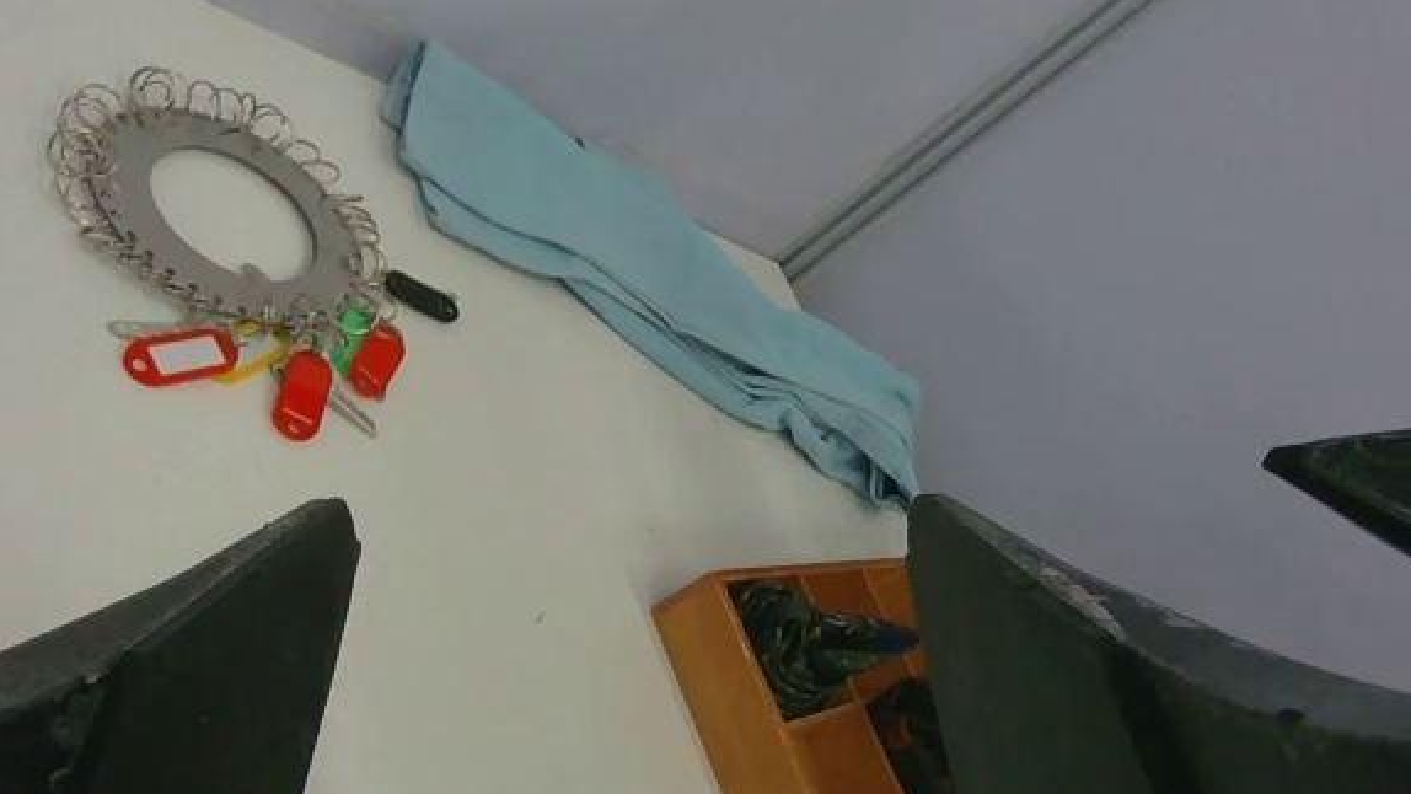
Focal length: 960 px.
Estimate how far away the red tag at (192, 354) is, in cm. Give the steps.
Actual size ≈ 4.7 cm
Opposite edges: (126, 366), (238, 347)
Size in the image = √((238 - 126)² + (366 - 347)²) = 114 px
Depth = focal length · actual size / size in the image = 960 · 4.7 / 114 = 39.6 cm
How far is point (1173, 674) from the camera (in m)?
0.079
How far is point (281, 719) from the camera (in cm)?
11.8
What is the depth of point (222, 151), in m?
0.496
